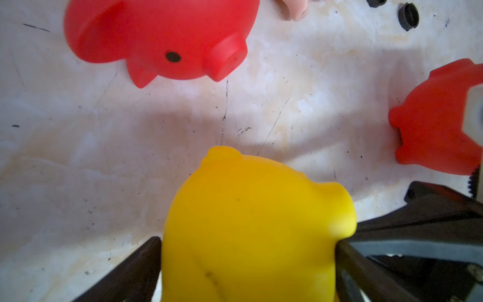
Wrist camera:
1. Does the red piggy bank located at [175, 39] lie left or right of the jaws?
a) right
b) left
b
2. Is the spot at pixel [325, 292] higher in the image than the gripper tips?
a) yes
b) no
b
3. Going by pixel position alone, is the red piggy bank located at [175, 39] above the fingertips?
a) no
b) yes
b
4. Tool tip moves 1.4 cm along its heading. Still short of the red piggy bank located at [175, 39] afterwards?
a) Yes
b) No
a
